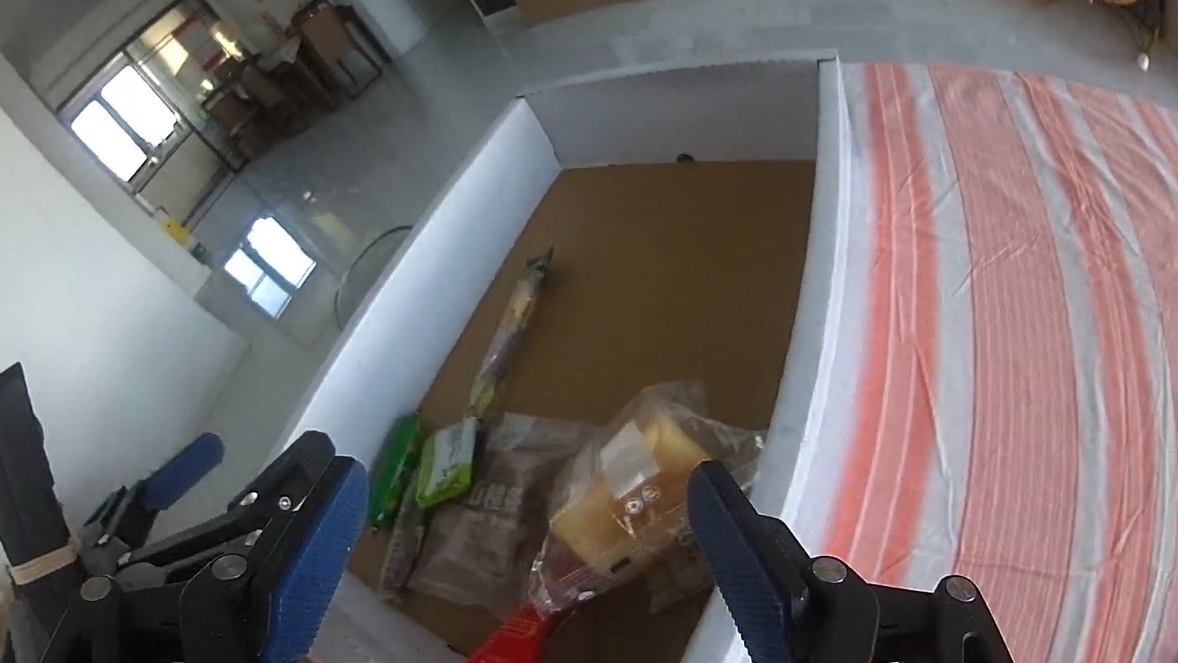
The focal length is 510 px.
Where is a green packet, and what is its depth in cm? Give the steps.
Location: (447, 451)
Endpoints: (442, 502), (451, 425)
Apparent size = √((451 - 442)² + (502 - 425)²) = 78 px
Actual size ≈ 5.4 cm
Depth = focal length · actual size / apparent size = 510 · 5.4 / 78 = 35.3 cm
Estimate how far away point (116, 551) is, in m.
0.16
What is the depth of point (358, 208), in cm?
221.3
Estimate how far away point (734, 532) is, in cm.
8.5
